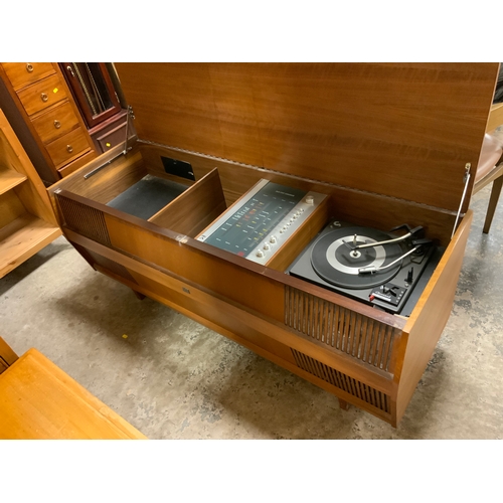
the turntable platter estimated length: 1 ft
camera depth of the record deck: 6 ft
